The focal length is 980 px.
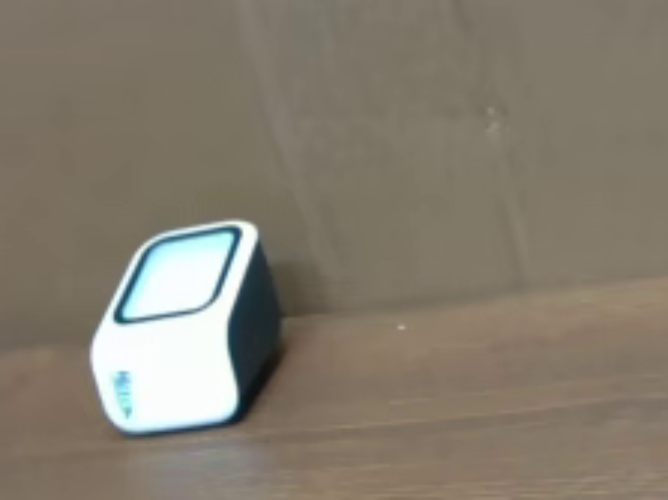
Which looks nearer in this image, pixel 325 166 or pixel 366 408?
pixel 366 408

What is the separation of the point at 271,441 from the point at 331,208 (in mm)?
193

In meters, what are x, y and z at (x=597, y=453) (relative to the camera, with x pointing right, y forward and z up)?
(0.125, 0.443, -0.096)

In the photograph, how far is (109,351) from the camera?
596mm

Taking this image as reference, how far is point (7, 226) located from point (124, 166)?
130mm

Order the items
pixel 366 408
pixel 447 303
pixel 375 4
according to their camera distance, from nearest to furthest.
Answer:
1. pixel 366 408
2. pixel 375 4
3. pixel 447 303

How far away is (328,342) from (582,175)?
202mm

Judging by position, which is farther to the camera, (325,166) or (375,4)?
(325,166)

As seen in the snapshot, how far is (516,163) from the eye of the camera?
621 millimetres

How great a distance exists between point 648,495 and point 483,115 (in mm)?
291

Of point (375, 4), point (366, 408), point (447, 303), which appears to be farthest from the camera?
point (447, 303)

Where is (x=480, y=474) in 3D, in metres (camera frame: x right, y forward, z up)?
(0.071, 0.457, -0.108)

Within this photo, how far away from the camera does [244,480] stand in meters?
0.52

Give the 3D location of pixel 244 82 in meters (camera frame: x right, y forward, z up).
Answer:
(-0.056, 0.673, 0.110)

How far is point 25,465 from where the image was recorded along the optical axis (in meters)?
0.62

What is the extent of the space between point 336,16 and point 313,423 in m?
0.26

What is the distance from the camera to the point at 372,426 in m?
0.53

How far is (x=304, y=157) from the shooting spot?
2.224 feet

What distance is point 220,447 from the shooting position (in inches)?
22.24

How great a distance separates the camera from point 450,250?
663 mm

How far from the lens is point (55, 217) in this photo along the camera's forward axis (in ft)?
2.57
